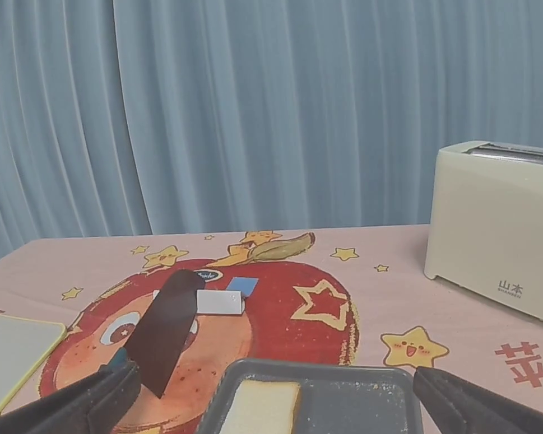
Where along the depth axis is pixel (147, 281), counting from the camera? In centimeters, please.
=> About 42.1 cm
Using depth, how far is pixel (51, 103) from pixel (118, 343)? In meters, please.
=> About 1.314 m
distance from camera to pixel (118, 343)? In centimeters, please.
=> About 29.4 cm
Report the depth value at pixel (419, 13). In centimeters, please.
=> About 73.3 cm
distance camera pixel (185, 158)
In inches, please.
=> About 41.4 in
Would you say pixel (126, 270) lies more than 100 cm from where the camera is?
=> Nope
